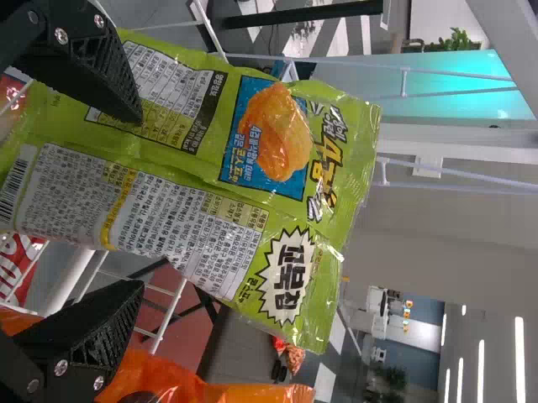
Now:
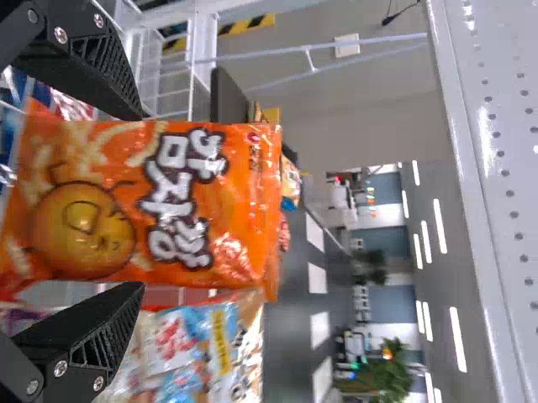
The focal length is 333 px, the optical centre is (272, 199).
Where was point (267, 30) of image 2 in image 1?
hidden
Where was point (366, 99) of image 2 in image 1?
[436, 230]
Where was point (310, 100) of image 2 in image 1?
[372, 211]
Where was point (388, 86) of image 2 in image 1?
[465, 224]
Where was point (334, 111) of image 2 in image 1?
[396, 231]
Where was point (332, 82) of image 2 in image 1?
[401, 200]
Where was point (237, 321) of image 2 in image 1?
out of view
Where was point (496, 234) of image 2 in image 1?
out of view
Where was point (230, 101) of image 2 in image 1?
hidden
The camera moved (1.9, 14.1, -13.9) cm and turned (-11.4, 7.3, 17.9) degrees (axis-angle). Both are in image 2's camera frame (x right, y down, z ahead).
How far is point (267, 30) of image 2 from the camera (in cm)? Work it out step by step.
Match in image 1: hidden, so can't triangulate
Depth: about 185.2 cm
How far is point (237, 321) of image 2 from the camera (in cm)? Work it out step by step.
Match in image 1: out of view, so can't triangulate
Depth: about 24.4 cm
